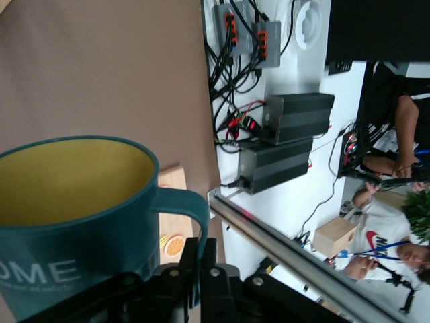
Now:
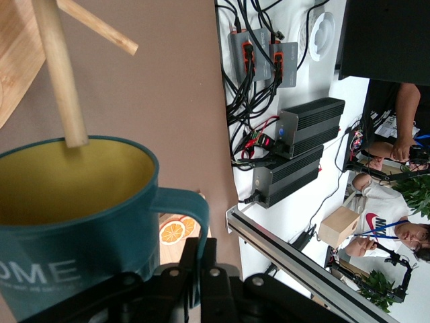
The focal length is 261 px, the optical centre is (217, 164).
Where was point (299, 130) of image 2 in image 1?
[285, 115]
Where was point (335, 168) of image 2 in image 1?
[329, 172]
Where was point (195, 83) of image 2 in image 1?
[176, 48]
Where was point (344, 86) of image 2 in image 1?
[335, 83]
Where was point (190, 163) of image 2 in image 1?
[169, 131]
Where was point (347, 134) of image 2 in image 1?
[340, 136]
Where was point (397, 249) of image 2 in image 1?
[399, 270]
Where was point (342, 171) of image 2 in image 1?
[337, 176]
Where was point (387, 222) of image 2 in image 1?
[388, 241]
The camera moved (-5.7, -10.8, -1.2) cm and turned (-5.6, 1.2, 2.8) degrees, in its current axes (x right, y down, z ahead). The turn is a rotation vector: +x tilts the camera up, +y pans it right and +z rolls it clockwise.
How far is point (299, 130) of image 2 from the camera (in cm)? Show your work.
In image 1: (285, 115)
Lens distortion: small
Without the rotation = (285, 115) rotated by (5.6, -1.2, -2.8) degrees = (278, 85)
Disparity in y = 85 - 130 = -45 px
Pixels from centre = 85 - 164 = -79 px
Depth = (focal length * move down - pixels from centre * move ahead) / disparity = (261 * (-10.8) - (-79) * (-1.2)) / (-45) = (-2818.8 - 94.8) / (-45) = -2913.6 / (-45) = 64.7 cm
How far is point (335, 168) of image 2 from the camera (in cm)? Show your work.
In image 1: (329, 172)
Lens distortion: small
Without the rotation = (329, 172) rotated by (5.6, -1.2, -2.8) degrees = (323, 141)
Disparity in y = 141 - 168 = -27 px
Pixels from centre = 141 - 164 = -23 px
Depth = (focal length * move down - pixels from centre * move ahead) / disparity = (261 * (-10.8) - (-23) * (-1.2)) / (-27) = (-2818.8 - 27.6) / (-27) = -2846.4 / (-27) = 105.4 cm
